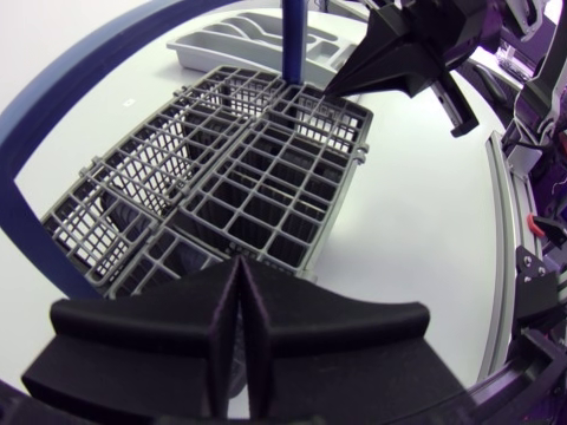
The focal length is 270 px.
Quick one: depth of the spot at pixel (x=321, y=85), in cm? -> 42.2 centimetres
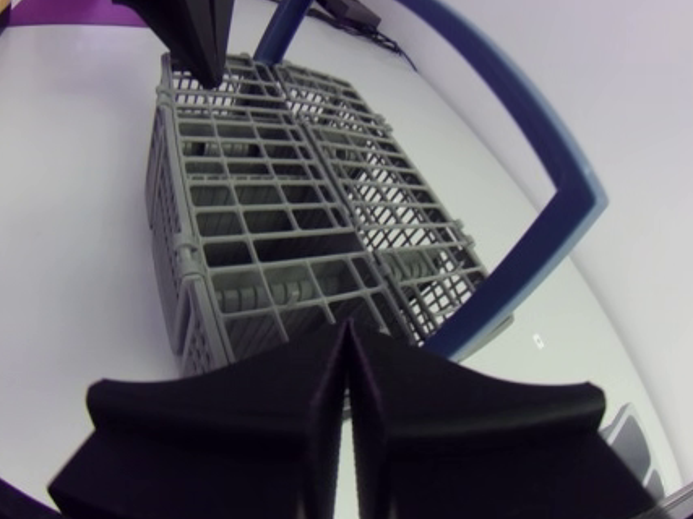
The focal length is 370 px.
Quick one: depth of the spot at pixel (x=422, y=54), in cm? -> 82.7 centimetres
